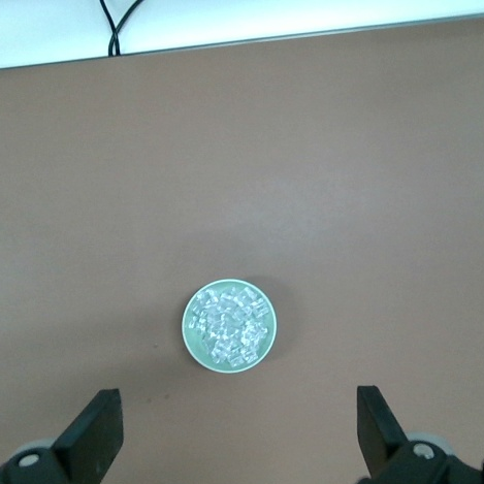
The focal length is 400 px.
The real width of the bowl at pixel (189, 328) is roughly 13.8 cm.
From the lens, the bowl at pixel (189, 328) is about 57.9 cm away.
